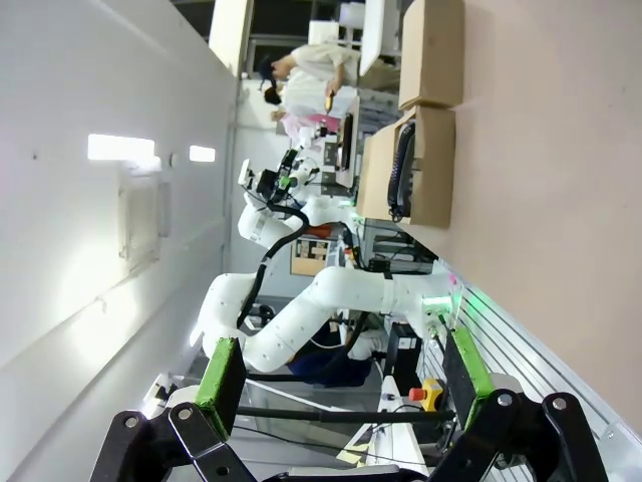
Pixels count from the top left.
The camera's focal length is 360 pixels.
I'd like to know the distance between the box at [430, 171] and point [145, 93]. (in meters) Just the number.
3.00
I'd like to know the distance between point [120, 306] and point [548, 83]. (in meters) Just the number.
3.07
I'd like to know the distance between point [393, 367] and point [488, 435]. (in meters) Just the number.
2.32
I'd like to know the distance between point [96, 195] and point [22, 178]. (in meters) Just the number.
0.78
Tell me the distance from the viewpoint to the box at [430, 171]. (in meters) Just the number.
0.69
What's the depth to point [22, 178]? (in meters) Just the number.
1.47
